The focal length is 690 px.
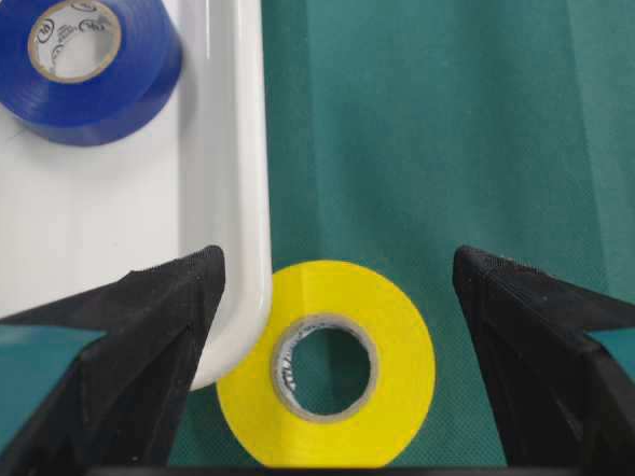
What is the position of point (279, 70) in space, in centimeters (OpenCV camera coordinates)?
(-1.5, -6.8, 28.0)

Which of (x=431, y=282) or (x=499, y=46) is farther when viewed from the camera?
(x=499, y=46)

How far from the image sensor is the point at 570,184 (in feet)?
0.849

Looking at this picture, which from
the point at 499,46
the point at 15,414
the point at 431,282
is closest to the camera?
the point at 15,414

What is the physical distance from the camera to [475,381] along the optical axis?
0.243 metres

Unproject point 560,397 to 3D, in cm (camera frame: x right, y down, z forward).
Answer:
(3.7, 2.4, 10.4)

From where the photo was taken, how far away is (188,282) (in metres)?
0.142

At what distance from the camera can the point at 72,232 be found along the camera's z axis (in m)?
0.266

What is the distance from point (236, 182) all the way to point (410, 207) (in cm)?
7.2

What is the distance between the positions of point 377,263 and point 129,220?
0.097 metres

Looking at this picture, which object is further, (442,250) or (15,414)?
(442,250)

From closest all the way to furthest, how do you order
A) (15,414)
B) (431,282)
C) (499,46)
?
1. (15,414)
2. (431,282)
3. (499,46)

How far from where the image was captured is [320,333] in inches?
9.88

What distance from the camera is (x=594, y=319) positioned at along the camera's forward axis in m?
0.107

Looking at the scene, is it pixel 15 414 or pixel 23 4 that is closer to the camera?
pixel 15 414

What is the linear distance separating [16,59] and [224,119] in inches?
3.54

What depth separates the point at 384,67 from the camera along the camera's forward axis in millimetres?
277

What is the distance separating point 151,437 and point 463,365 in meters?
0.143

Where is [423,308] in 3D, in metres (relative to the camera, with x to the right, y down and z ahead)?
(0.039, 0.026, 0.251)

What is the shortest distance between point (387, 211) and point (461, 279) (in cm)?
10.7

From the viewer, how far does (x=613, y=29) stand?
0.274 meters

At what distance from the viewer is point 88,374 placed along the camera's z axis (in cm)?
9.9

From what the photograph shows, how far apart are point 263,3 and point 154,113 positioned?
66 millimetres
